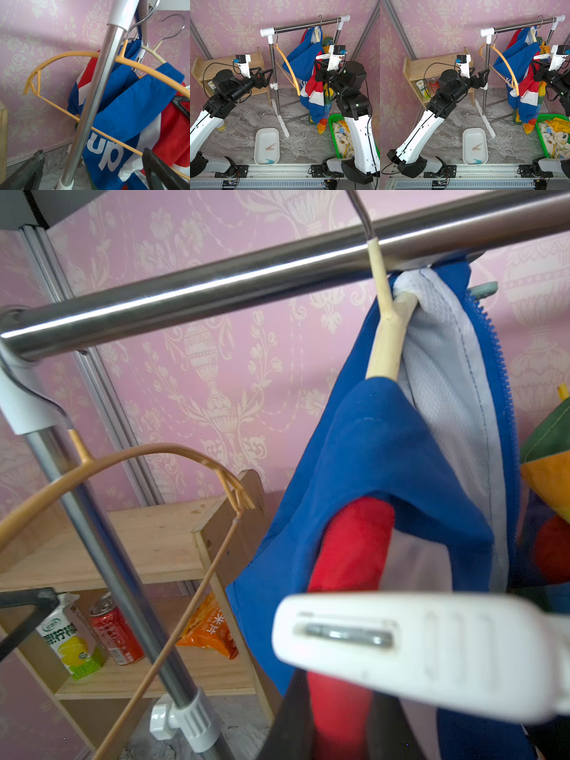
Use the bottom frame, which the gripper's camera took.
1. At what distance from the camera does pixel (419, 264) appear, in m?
0.168 meters
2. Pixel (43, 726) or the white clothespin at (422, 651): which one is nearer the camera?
The white clothespin at (422, 651)
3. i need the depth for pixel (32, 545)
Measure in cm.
62.6 centimeters
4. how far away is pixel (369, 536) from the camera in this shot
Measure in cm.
8.0 centimeters
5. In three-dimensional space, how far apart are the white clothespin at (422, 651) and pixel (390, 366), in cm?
9.2 centimeters
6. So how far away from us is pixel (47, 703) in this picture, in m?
0.770 meters
